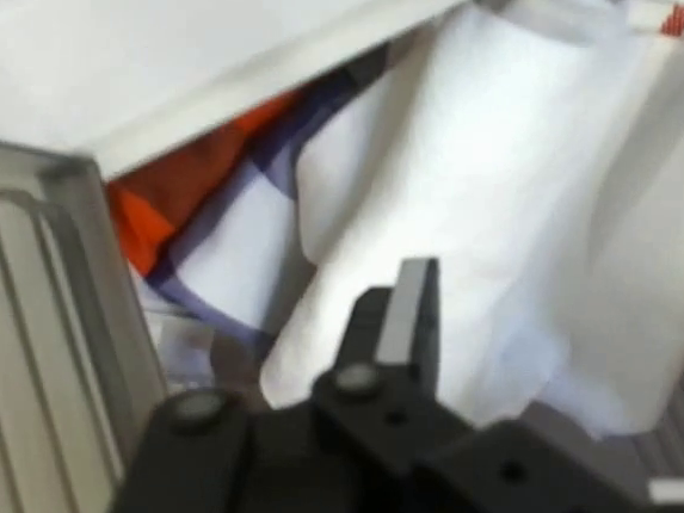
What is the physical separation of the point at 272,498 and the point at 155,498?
0.02 metres

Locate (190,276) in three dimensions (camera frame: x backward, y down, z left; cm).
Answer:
(-29.1, 0.6, 4.6)

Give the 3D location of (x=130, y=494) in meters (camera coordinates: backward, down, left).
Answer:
(-0.099, 0.025, 0.021)

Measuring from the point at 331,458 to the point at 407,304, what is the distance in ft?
0.10

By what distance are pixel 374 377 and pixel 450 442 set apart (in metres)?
0.02

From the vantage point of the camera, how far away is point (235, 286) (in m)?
0.29

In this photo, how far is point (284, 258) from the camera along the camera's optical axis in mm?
289

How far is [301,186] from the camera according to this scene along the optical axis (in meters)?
0.28

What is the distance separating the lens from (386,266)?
0.27 metres

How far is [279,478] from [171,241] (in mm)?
189

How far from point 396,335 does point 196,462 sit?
37mm

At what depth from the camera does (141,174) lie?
29.3 centimetres

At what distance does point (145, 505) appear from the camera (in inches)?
3.83

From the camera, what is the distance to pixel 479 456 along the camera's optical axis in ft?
0.31

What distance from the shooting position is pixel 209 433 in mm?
107

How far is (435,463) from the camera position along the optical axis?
0.09 m

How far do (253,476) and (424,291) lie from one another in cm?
4.5

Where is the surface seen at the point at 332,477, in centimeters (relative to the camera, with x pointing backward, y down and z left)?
(-11.6, 2.8, 0.1)
